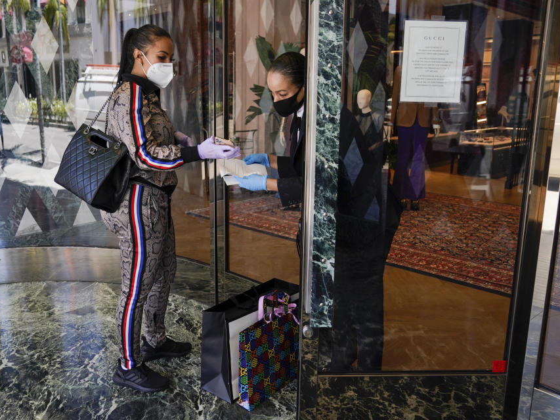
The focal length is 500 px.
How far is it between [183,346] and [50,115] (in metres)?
1.81

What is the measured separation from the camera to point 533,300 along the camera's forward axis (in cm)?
176

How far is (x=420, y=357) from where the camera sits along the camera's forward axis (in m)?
1.88

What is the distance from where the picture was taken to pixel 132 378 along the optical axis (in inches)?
86.4

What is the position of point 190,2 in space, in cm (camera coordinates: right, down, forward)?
(-52, -119, 286)

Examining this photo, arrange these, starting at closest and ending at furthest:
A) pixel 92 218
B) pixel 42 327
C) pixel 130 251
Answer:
1. pixel 130 251
2. pixel 42 327
3. pixel 92 218

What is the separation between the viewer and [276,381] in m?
2.18

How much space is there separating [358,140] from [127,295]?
3.82 ft

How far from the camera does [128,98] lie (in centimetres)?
192

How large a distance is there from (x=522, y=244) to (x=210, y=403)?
1.39m

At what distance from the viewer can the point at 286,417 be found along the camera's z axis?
6.70ft

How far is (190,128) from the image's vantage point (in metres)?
2.97

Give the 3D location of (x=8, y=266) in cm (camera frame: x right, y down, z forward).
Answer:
(-186, 39, 342)

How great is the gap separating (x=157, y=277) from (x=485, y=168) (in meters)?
1.46

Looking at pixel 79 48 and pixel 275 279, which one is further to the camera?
pixel 79 48

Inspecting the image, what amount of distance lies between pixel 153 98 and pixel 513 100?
1347 mm

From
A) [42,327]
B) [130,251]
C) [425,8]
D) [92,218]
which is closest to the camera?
[425,8]

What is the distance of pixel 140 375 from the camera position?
86.5 inches

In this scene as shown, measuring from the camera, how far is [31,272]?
3.47 meters

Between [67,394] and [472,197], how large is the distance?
1.85 metres

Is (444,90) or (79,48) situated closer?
(444,90)

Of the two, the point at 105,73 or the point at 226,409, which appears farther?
the point at 105,73

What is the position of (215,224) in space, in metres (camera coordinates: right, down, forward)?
(-0.37, 0.08, 2.86)
